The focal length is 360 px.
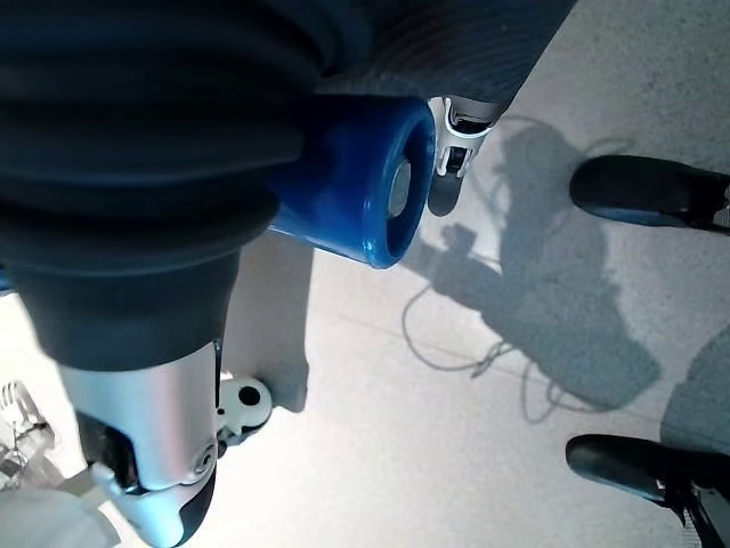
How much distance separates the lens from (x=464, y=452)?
561 mm

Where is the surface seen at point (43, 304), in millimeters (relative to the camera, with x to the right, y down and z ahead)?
(-53, 2, 63)

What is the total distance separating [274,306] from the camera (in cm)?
63.7

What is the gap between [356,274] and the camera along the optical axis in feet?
1.846

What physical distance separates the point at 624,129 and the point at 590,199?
8.5 centimetres

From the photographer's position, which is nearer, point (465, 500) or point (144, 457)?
point (144, 457)

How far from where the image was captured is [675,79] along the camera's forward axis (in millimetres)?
382

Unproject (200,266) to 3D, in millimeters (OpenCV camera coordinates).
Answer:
(-27, -5, 66)

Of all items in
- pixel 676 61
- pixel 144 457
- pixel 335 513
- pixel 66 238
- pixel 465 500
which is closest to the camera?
pixel 66 238

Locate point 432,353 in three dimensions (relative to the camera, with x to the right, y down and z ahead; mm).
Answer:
(130, 92, 545)

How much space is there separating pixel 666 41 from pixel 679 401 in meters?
0.413

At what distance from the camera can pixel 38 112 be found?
0.146ft

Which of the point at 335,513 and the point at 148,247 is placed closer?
the point at 148,247

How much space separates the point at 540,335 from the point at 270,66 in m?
0.519

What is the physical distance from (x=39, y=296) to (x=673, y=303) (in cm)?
57.2

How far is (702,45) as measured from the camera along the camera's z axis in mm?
366

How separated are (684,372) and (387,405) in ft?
1.272

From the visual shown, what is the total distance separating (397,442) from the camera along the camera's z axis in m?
0.600

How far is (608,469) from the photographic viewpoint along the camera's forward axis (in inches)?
18.30

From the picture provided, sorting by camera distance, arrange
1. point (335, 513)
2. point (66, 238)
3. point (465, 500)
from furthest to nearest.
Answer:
point (335, 513), point (465, 500), point (66, 238)

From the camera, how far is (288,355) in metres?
0.648

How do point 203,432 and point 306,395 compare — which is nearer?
point 203,432

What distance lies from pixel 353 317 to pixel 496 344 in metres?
0.216
